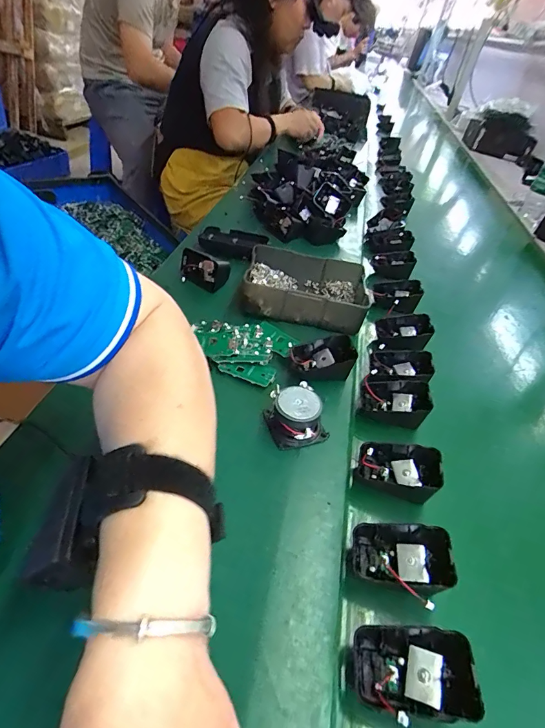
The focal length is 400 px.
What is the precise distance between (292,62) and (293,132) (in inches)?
32.81

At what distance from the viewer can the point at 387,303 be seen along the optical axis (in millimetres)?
578

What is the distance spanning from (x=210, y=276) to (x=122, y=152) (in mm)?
1330

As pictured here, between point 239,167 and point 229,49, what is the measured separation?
0.27 m

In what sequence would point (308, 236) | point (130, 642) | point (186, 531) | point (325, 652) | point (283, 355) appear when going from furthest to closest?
point (308, 236) → point (283, 355) → point (325, 652) → point (186, 531) → point (130, 642)

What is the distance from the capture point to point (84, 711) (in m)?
0.15

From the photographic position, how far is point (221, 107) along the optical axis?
3.139ft

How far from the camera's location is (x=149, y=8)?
4.456 ft

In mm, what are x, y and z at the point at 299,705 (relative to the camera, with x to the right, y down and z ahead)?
(16, 201, 234)

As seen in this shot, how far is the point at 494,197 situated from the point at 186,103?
0.88 meters

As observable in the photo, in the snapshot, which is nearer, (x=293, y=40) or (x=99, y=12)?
(x=293, y=40)

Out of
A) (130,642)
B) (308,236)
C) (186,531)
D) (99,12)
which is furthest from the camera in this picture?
(99,12)

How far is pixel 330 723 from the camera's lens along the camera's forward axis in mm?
232

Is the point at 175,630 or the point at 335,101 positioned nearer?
the point at 175,630

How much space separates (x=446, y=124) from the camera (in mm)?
2087

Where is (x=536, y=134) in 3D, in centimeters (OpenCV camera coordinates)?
(107.9, -93.9, 162.3)

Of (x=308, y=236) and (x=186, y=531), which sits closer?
(x=186, y=531)

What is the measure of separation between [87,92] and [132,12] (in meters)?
0.35

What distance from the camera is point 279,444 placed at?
371 millimetres

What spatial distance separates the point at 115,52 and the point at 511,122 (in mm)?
1686

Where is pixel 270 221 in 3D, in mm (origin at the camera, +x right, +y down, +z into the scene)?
(-4, -263, 733)

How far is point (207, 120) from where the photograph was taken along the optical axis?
101.6 cm

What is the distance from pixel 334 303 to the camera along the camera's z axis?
49.1 cm
